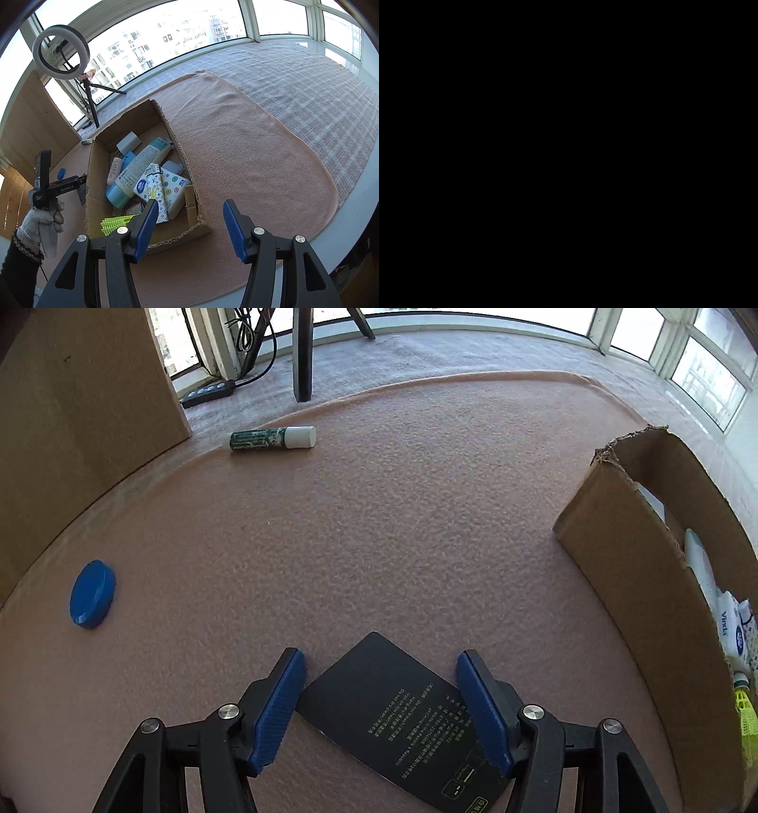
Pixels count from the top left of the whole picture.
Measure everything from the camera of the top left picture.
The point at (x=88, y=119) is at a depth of 0.54 m.
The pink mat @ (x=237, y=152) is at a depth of 0.22 m.
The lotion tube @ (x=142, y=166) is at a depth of 0.23 m.
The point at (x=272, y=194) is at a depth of 0.17 m.
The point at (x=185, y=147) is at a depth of 0.26 m.
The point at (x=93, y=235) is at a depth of 0.16 m.
